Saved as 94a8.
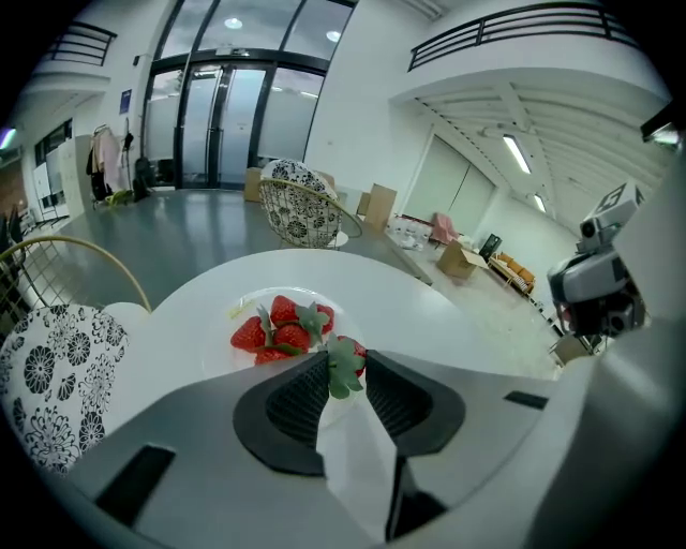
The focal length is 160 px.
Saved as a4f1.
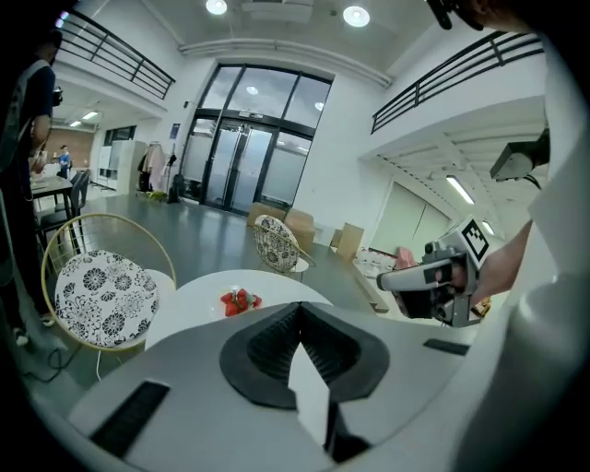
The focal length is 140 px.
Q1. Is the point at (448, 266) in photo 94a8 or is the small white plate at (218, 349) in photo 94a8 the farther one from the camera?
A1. the point at (448, 266) in photo 94a8

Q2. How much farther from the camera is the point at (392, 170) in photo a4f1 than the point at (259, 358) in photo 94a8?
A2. 3.05 metres

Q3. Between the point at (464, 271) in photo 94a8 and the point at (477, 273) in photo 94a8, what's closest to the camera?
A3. the point at (464, 271) in photo 94a8

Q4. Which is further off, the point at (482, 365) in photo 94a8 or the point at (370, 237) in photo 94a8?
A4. the point at (370, 237) in photo 94a8

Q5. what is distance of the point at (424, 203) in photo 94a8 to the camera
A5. 3.71 metres

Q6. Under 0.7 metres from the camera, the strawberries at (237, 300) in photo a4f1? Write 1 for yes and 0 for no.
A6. 1

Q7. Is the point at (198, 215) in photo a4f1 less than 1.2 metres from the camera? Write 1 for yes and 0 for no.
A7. 0

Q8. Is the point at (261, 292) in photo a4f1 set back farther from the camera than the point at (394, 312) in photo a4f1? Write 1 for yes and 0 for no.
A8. 0

